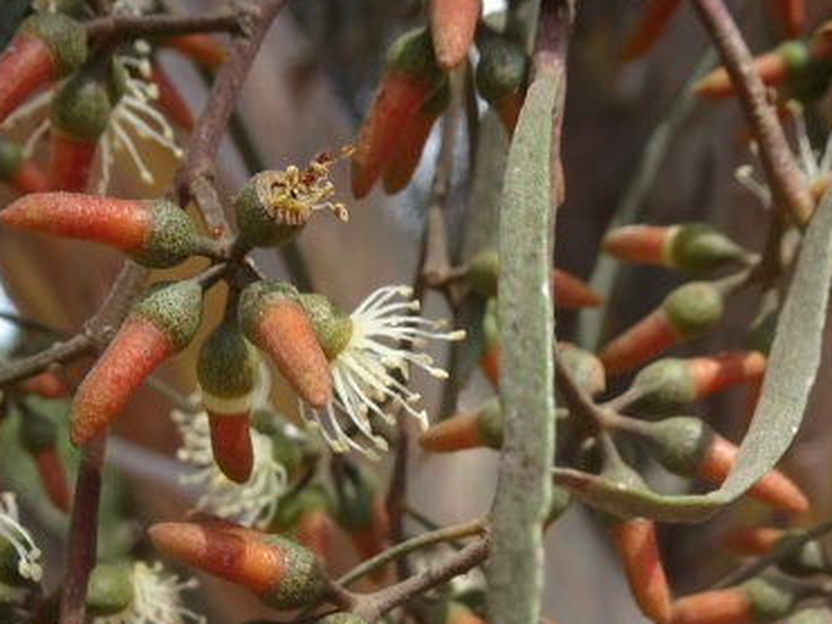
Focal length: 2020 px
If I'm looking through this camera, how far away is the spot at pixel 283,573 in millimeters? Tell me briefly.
Estimated at 182 mm.
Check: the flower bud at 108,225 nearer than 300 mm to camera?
yes
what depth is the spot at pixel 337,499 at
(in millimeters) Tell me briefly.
Somewhere near 244 mm.
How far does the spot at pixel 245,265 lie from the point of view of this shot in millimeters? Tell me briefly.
It's about 185 mm away.
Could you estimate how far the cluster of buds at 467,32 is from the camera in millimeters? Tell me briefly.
Estimated at 192 mm.
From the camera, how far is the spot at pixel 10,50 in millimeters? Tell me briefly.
I'd estimate 193 mm.
